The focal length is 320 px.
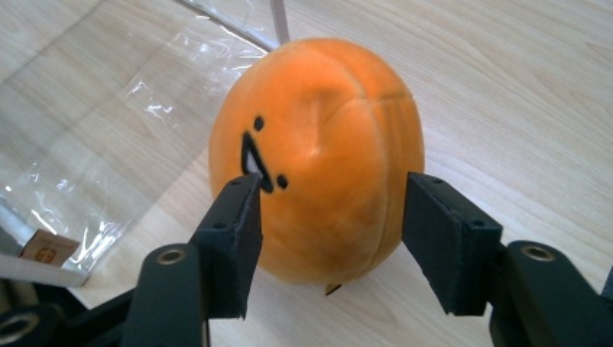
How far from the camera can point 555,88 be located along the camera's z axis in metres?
0.259

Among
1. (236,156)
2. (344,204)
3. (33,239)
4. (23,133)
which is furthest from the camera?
(23,133)

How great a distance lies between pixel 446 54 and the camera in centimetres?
27.5

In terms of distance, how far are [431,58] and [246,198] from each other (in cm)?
25.0

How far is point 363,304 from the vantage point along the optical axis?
212 millimetres

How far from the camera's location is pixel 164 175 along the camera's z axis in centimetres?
24.9

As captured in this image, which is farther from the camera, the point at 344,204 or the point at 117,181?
the point at 117,181

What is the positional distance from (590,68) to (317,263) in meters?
0.297

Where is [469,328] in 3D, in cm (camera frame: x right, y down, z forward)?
(10.7, 10.2, 20.4)

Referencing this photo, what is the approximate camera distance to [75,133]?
0.871 feet

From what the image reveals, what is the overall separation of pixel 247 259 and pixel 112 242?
20.2cm

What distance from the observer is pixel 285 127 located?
11.3 cm

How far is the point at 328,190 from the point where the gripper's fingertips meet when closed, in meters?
0.004

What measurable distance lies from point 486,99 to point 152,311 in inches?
11.15

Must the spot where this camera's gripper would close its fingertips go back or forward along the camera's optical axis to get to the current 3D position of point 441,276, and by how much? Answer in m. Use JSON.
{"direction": "back", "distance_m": 0.033}

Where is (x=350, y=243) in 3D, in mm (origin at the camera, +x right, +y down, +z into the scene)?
(17, 27, 119)

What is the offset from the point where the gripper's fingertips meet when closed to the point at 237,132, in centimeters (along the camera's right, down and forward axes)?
(-3.9, -2.5, 2.9)

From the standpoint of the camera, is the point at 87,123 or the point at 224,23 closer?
the point at 87,123

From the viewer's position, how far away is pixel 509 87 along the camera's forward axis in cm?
26.1

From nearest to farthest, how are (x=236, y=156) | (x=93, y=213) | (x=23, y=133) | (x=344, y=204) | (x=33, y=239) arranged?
(x=344, y=204), (x=236, y=156), (x=33, y=239), (x=93, y=213), (x=23, y=133)

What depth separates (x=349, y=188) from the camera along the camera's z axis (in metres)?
0.106

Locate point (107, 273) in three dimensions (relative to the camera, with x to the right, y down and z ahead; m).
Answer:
(-0.144, 0.073, 0.226)

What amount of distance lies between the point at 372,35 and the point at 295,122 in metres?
0.214

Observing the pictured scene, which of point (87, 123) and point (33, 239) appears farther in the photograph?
point (87, 123)

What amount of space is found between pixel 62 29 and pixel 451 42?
0.369 metres

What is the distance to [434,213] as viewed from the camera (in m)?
0.083

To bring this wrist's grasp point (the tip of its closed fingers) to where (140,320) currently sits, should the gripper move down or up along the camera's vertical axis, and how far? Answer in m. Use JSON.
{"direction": "down", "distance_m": 0.017}
